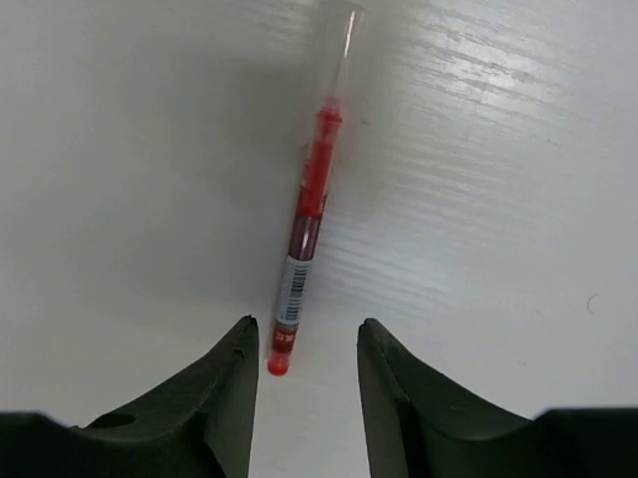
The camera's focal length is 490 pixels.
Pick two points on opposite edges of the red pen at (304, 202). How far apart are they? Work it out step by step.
Actual span ≈ 14.1 cm
Edge pixels: (272, 372), (343, 2)
Apparent span = √((343 - 272)² + (372 - 2)²) = 377 px
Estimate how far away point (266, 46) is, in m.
0.148
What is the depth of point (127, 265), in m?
0.190
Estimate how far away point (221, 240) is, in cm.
18.2
